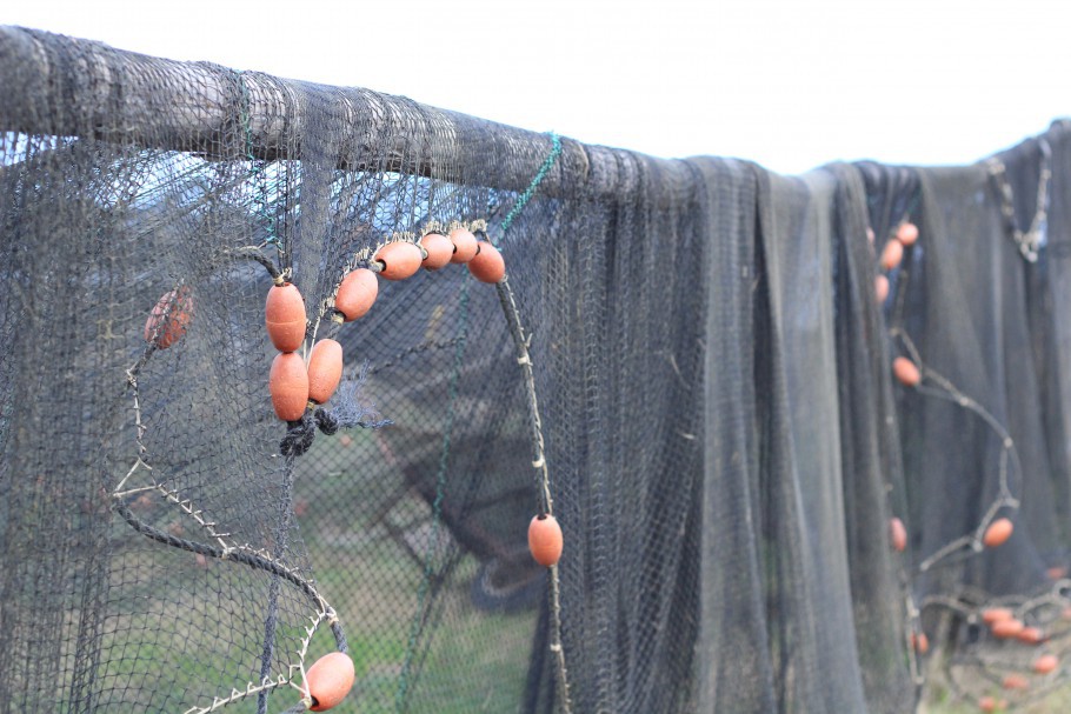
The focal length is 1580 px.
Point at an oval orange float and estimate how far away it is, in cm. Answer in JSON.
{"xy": [285, 317], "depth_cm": 229.4}
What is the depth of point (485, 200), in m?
2.874
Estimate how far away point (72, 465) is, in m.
2.222
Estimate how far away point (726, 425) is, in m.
3.420
